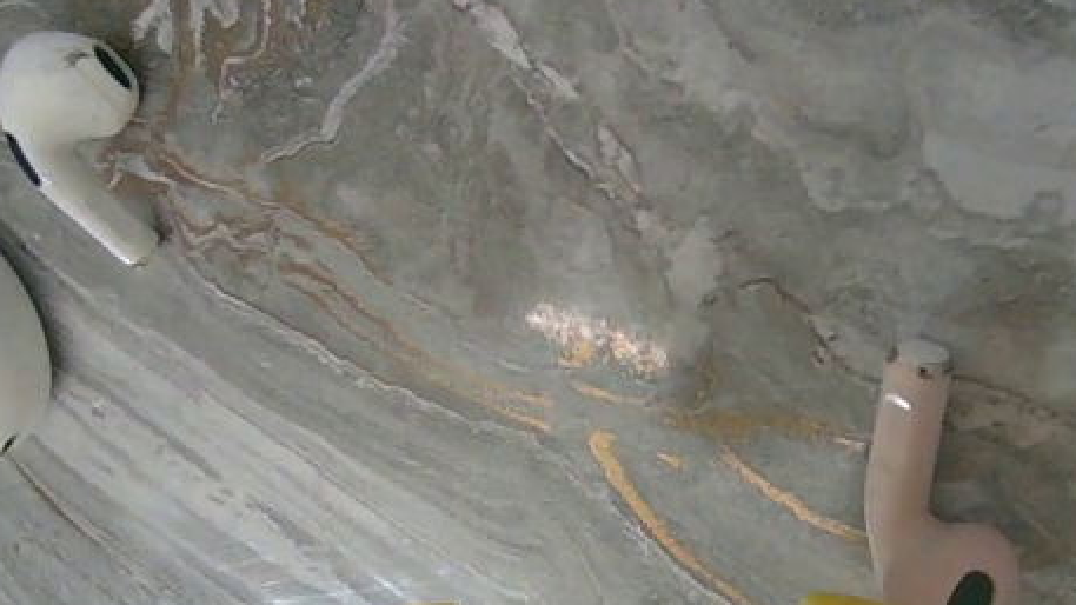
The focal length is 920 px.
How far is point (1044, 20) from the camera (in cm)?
7.5
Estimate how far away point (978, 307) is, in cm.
8.6
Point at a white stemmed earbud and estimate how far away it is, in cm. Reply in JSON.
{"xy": [60, 125], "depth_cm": 11.9}
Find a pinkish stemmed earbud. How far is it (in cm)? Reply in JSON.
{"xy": [917, 507], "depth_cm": 9.5}
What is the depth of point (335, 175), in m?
0.12
